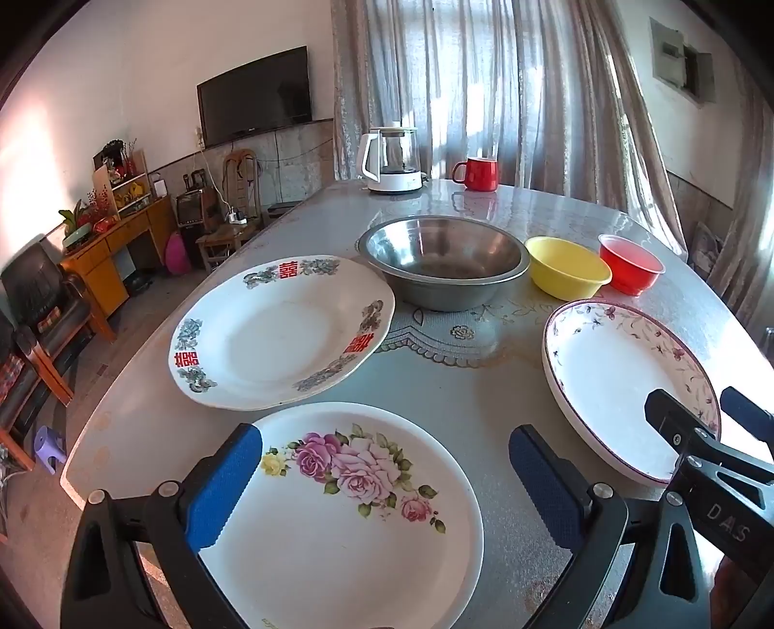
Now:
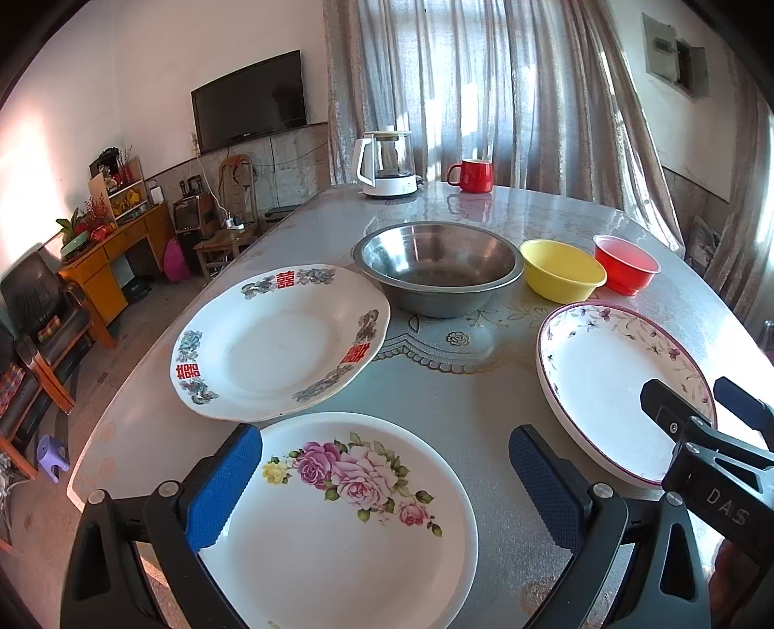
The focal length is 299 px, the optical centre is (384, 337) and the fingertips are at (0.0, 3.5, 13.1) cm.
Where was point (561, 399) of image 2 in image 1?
[567, 394]
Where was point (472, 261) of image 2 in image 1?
[477, 256]
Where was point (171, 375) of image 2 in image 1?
[170, 363]
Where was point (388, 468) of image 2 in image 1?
[391, 461]
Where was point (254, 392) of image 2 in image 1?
[253, 382]
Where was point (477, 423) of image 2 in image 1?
[481, 417]
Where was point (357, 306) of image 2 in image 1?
[361, 297]
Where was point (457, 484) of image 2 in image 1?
[462, 478]
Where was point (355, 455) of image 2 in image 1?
[357, 447]
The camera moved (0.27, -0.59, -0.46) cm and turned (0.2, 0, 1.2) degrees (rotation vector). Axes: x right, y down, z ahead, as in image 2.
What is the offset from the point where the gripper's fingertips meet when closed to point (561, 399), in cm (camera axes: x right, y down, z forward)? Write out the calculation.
Same point in image 1: (567, 394)
Lens distortion: too large to triangulate
Estimated depth: about 19.6 cm
Right of the camera: about 13.5 cm
Down from the camera: about 4.7 cm
Offset = (right, down, depth) - fingertips = (13.5, 4.7, 19.6) - (0.0, 3.5, 13.1) = (13.5, 1.2, 6.5) cm
Between the fingers? no
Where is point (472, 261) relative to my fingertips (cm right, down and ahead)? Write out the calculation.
Same point in image 1: (477, 256)
Lens distortion: small
Corrected for the turn = (477, 256) rotated by (-0.2, 0, -1.2) degrees = (475, 255)
Shift in y = 255 - 261 = -6 px, too small to triangulate
Estimated depth: about 32.9 cm
Right of the camera: about 10.2 cm
Down from the camera: about -8.9 cm
Offset = (right, down, depth) - fingertips = (10.2, -8.9, 32.9) - (0.0, 3.5, 13.1) = (10.2, -12.4, 19.8) cm
Between the fingers? no
